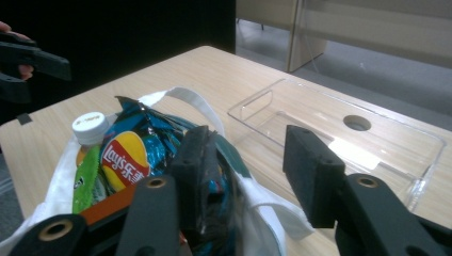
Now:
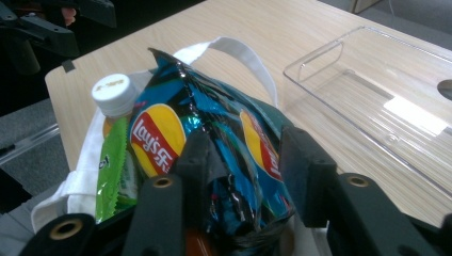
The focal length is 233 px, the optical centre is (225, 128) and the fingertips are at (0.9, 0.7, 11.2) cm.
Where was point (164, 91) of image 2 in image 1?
[129, 122]
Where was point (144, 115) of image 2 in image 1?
[113, 142]
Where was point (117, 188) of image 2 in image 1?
[91, 202]
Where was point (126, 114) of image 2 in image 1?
[98, 143]
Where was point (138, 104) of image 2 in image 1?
[108, 135]
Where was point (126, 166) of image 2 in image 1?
[97, 185]
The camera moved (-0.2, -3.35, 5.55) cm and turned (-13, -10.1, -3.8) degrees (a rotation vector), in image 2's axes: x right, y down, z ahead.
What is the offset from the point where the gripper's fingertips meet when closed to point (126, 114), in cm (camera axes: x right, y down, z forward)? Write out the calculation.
Match in image 1: (98, 143)
Lens distortion: small
With the camera's turn undone = (98, 143) rotated by (13, 10.1, 3.8) degrees = (147, 84)
Disparity in y = 84 - 114 = -30 px
Pixels from centre = 84 - 128 = -44 px
Depth = (focal length * move down - pixels from centre * move ahead) / disparity = (233 * (-3.35) - (-44) * 5.55) / (-30) = (-780.55 - (-244.2)) / (-30) = -536.35 / (-30) = 17.9 cm
Right of the camera = (x - centre x) * depth / focal length = (126 - 225) * 17.9 / 233 = -7.6 cm
Down from the camera = (y - centre y) * depth / focal length = (114 - 128) * 17.9 / 233 = -1.1 cm
Offset = (right, down, depth) - fingertips = (-7.6, -1.1, 17.9) - (0.9, 0.7, 11.2) = (-8.5, -1.8, 6.7) cm
Is that point where the fingertips would close? no
